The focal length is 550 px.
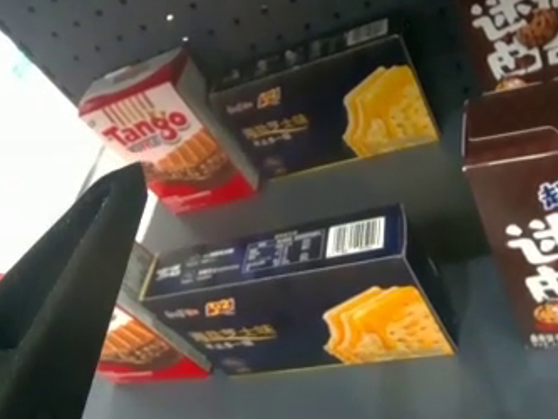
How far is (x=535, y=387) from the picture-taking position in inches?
11.45

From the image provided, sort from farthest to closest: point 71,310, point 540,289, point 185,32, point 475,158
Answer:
point 185,32, point 540,289, point 475,158, point 71,310

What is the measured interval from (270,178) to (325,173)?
0.185 feet

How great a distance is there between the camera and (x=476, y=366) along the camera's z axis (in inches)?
12.36

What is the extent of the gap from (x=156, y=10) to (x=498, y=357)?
0.356 m

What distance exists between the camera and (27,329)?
3.49 inches

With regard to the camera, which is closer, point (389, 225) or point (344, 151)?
point (389, 225)

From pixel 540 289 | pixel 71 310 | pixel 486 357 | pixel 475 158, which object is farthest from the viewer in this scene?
pixel 486 357

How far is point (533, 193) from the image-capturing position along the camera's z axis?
211 mm

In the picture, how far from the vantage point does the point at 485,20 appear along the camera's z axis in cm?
36.0

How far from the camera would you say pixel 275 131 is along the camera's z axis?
0.470 metres

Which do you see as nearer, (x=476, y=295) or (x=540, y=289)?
(x=540, y=289)

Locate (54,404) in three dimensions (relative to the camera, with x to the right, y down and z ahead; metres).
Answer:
(-0.035, 0.031, 0.088)

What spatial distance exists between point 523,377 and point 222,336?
7.05 inches

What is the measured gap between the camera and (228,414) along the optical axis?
376mm

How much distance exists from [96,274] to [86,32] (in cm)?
41.5

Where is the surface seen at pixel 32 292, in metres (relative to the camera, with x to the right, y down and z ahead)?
(-0.041, 0.014, 0.094)

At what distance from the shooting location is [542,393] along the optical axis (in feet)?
0.942

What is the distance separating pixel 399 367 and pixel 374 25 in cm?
24.7

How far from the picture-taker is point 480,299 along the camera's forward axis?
0.340 m

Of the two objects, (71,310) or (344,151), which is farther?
(344,151)

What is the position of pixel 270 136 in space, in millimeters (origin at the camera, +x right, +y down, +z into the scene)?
(-6, -62, 476)

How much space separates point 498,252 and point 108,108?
1.101ft
